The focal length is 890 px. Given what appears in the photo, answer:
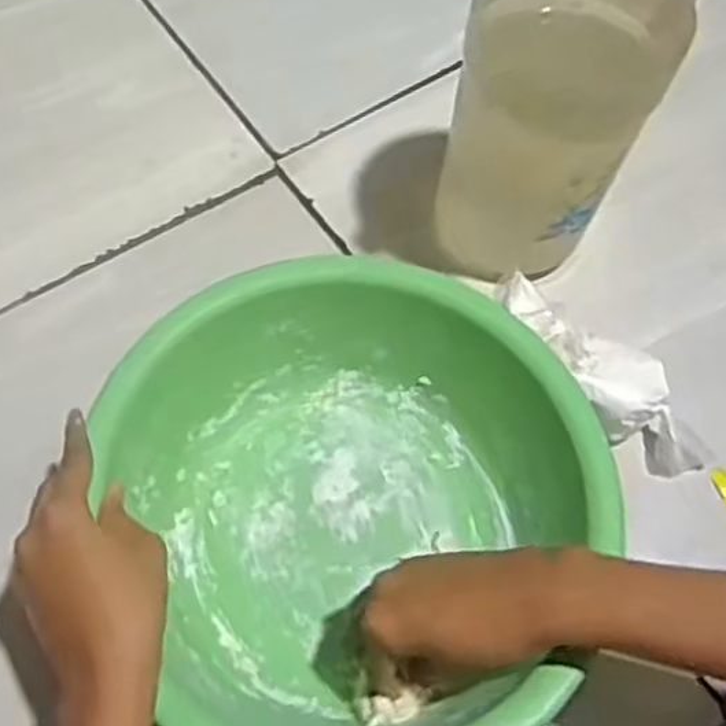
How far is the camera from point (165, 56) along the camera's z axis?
0.774m

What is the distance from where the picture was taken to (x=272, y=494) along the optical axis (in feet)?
1.952

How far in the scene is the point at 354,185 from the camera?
2.335 feet

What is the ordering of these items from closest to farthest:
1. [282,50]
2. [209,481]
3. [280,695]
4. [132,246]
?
[280,695] → [209,481] → [132,246] → [282,50]

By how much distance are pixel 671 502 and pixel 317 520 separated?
0.781 ft

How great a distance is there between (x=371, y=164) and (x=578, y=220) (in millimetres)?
182

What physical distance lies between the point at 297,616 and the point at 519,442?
17.5 centimetres

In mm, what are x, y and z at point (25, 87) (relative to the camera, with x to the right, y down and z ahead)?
(-295, -241, 747)

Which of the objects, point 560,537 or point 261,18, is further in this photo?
point 261,18

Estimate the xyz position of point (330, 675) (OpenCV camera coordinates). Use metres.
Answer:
(-0.020, 0.186, 0.549)

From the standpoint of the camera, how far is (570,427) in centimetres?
53.0

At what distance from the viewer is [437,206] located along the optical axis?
69.8cm

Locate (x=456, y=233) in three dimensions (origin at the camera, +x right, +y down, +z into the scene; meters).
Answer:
(0.072, -0.101, 0.694)

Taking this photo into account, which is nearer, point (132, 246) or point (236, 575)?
point (236, 575)

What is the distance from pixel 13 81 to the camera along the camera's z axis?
747mm

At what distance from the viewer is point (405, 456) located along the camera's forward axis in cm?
61.5

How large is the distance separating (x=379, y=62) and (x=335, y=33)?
0.054 metres

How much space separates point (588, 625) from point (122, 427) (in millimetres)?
279

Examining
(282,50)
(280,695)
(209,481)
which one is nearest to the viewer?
(280,695)

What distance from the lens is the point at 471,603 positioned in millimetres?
451

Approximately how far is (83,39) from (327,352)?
40.1 centimetres

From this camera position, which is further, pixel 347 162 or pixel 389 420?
pixel 347 162

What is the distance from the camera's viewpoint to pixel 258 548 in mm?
578
